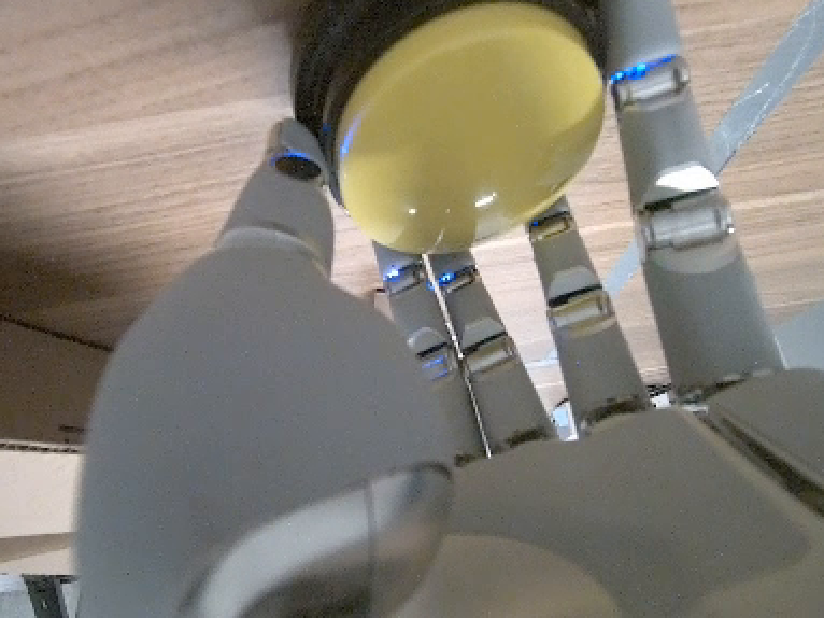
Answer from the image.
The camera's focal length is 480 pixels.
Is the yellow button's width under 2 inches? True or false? false
